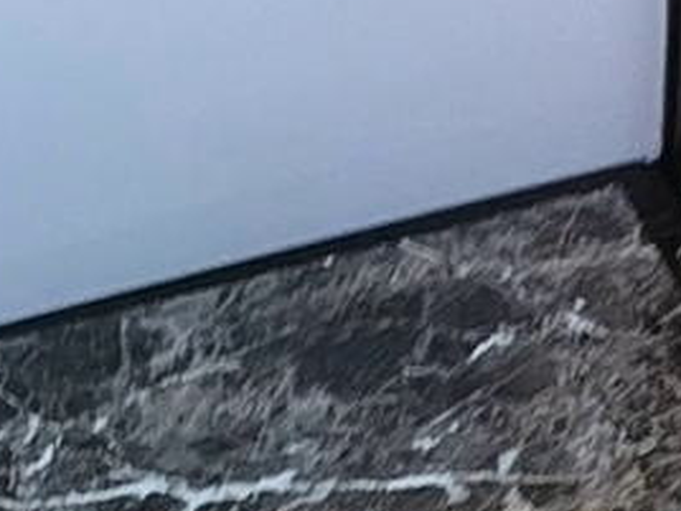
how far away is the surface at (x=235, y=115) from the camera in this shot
Somewhere near 491 millimeters.
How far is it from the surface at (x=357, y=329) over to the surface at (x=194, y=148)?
~140 millimeters
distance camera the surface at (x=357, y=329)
Estimated at 485 millimeters.
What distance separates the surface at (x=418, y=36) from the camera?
481 millimeters.
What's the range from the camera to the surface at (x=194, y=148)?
Approximately 499 millimeters.
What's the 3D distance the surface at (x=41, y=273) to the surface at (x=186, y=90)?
Roughly 161 millimeters in a straight line.
